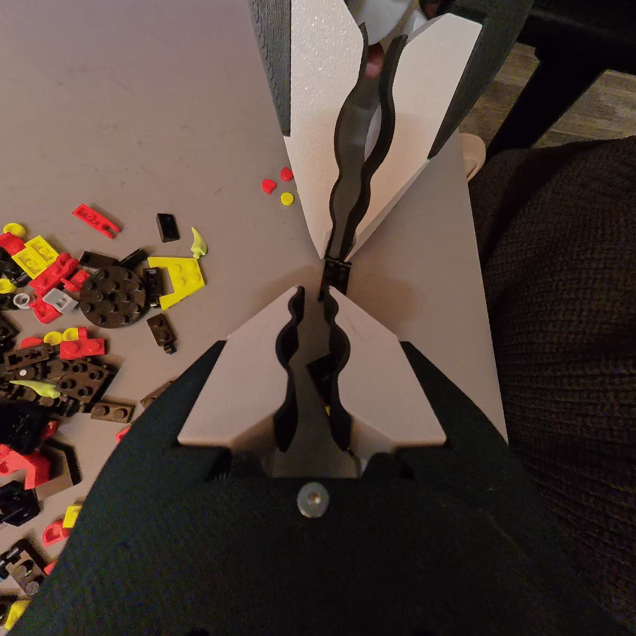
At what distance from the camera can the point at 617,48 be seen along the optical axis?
0.653ft

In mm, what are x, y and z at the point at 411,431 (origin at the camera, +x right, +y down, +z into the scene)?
(23, 28, 67)

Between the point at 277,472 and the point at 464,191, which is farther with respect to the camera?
the point at 464,191

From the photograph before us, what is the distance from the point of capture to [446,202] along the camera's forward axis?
0.196m

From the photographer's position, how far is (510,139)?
12.38 inches

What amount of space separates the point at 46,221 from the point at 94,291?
0.169 ft

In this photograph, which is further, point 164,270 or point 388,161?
point 164,270

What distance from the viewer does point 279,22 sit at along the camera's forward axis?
0.086 metres

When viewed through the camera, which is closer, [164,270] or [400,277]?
[164,270]

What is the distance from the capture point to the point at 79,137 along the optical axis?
0.520 ft

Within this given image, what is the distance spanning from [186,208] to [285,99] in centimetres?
9.2

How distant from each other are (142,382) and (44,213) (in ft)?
0.355

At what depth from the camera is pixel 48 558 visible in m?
0.114

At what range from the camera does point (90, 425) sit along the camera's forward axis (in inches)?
5.00

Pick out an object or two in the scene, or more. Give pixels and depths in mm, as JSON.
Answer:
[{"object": "smooth matt worktop", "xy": [137, 103], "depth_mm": 170}, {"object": "dark knitted fabric", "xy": [567, 309], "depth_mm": 136}]

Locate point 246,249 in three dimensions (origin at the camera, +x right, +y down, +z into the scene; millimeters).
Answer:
(-43, -41, 161)

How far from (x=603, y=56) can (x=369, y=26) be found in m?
0.239

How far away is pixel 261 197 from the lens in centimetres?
17.1
